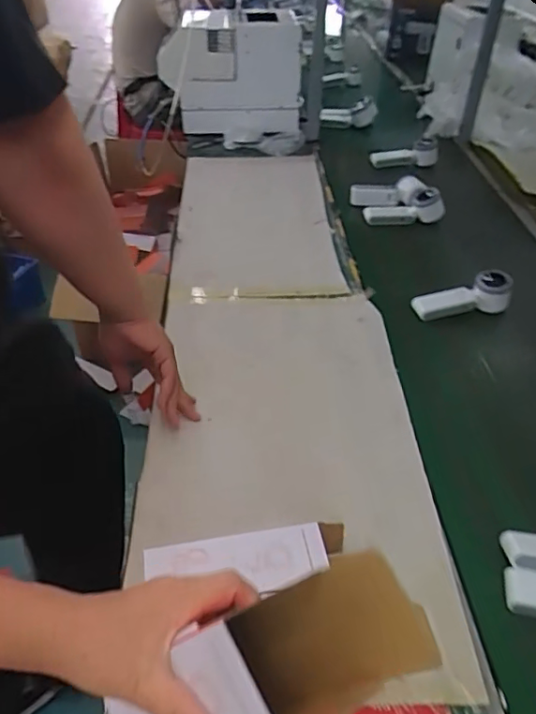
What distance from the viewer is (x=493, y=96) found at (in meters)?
1.48

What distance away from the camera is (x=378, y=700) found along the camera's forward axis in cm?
50.0

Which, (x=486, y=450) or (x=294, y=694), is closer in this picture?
(x=294, y=694)

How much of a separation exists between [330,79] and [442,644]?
1.86m

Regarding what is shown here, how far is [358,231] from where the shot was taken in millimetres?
1320

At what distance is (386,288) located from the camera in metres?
1.39

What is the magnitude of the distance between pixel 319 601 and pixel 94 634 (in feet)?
0.43

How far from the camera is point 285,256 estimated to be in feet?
3.51

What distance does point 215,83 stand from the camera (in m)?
1.42

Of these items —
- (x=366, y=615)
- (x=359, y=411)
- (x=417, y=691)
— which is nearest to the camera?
(x=366, y=615)

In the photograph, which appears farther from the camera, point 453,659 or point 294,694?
point 453,659

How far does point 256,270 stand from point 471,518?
0.63 metres

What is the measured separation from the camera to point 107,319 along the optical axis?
2.271 ft

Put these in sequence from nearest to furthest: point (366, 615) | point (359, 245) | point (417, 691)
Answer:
point (366, 615) → point (417, 691) → point (359, 245)

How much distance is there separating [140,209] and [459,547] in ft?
4.57

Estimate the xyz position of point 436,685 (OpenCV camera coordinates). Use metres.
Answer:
(0.152, 0.296, 0.505)

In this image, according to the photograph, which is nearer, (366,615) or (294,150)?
(366,615)

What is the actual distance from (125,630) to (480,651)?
376mm

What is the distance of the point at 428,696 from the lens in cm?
50.0

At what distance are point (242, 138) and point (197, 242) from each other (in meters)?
0.55

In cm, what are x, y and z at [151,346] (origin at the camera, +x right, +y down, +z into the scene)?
(-14.6, -1.4, 70.3)

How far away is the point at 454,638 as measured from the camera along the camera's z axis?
53.6 centimetres

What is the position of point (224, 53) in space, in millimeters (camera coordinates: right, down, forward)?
(-105, -727, 1346)
